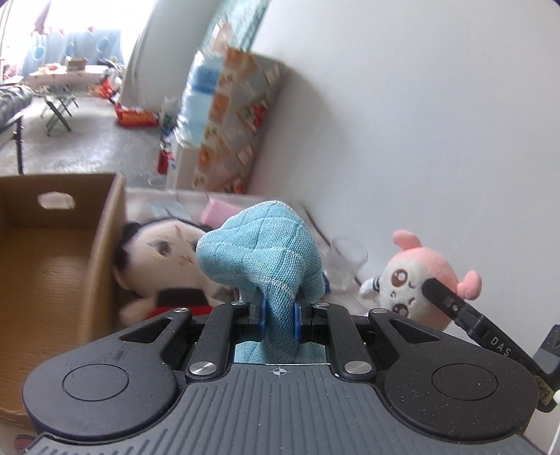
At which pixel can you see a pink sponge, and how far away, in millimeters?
(220, 211), 483 millimeters

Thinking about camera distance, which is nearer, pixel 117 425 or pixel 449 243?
pixel 117 425

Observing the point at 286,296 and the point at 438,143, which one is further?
the point at 438,143

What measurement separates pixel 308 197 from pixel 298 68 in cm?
43.0

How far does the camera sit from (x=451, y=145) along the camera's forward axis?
1.170 feet

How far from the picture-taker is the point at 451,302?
16.7 centimetres

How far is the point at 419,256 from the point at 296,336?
166 mm

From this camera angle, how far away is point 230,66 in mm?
676

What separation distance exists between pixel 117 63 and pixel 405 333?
3.857 meters

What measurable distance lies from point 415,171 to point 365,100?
0.209 meters

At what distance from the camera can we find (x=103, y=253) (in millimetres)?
219

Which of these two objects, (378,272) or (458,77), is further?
(378,272)

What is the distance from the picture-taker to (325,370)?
2.42 inches

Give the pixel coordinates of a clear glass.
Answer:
(346,263)

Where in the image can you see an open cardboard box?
[56, 252]

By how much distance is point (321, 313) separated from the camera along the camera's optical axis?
0.325 ft

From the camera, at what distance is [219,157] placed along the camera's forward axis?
809mm

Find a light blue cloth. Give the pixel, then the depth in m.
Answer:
(260,255), 0.128 m

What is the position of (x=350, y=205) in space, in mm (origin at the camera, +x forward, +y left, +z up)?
(560, -151, 56)

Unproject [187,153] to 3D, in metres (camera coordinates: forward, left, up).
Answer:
(0.969, 0.375, 0.309)

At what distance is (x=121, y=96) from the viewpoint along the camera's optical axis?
185.8 cm
